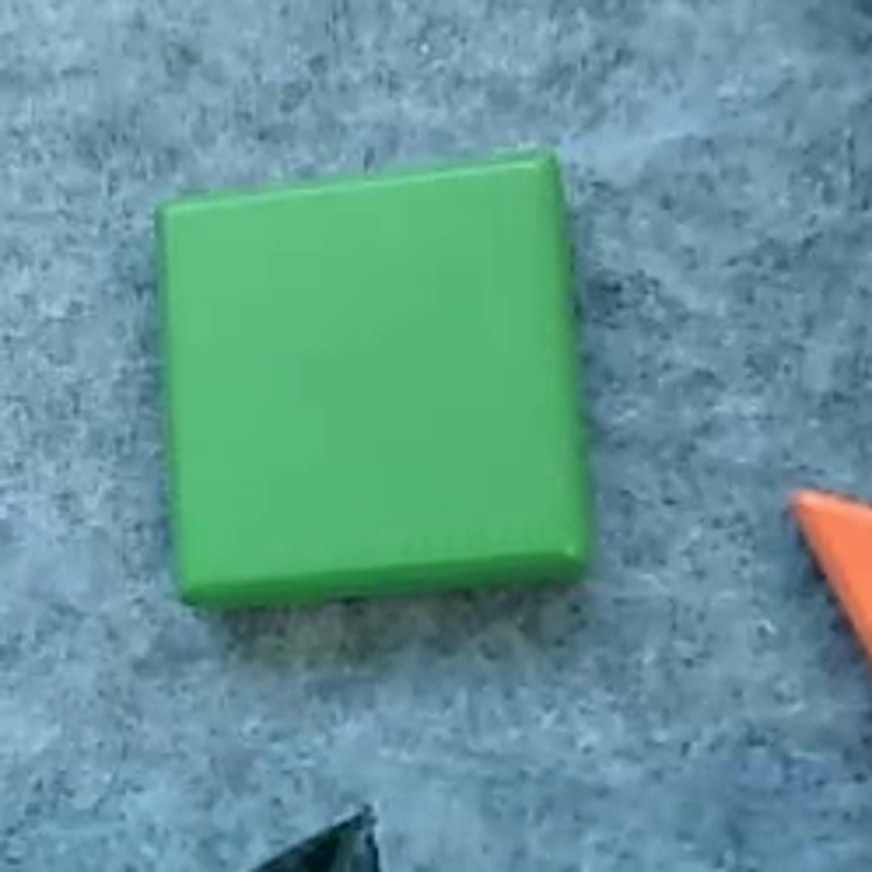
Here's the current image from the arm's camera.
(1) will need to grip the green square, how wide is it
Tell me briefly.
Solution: The span of the green square from edge to edge is 3.4 centimetres.
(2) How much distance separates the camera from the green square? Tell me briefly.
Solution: The camera is separated from the green square by 12.9 centimetres.
